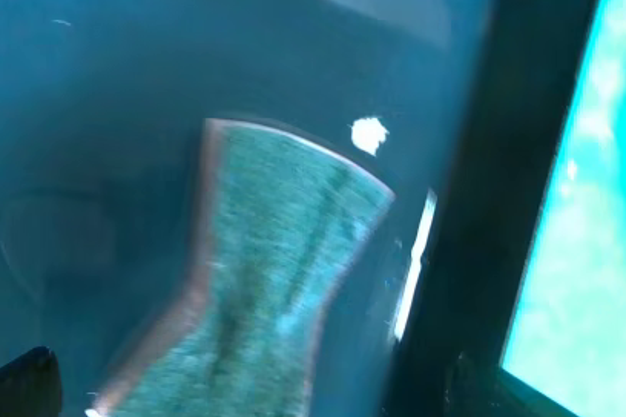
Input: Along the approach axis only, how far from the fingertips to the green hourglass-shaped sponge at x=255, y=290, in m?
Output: 0.040
